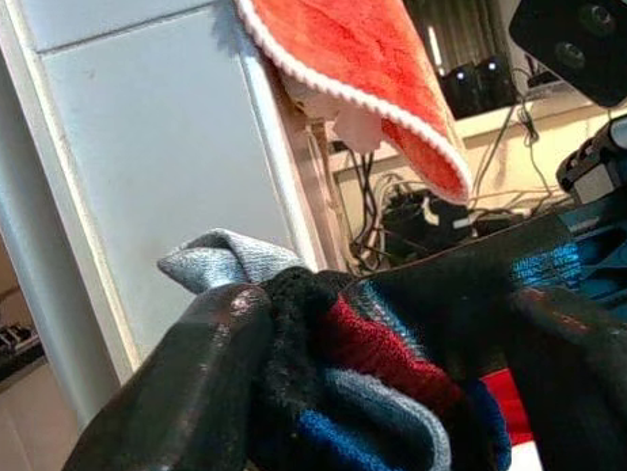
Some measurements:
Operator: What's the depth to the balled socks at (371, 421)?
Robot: Approx. 92 mm
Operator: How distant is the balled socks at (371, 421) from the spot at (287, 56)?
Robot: Approx. 297 mm
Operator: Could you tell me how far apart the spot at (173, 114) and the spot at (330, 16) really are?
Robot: Approx. 127 mm
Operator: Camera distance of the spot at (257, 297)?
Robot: Approx. 92 mm
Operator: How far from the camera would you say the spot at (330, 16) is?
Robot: Approx. 375 mm
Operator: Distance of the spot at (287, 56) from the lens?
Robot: Approx. 351 mm
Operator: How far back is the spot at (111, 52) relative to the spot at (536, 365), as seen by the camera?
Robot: Approx. 249 mm
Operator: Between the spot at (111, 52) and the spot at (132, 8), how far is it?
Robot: Approx. 28 mm
